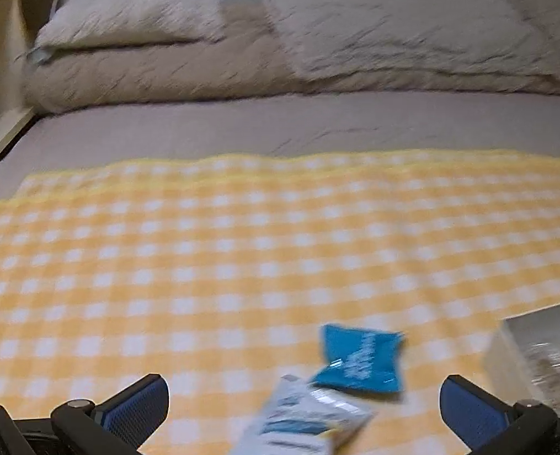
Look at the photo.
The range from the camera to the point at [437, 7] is 82 centimetres.
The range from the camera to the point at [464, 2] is 85 centimetres.
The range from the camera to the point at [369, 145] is 58 centimetres.
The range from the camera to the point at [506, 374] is 24 centimetres.
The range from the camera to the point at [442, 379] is 27 centimetres.
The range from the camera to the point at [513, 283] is 35 centimetres.
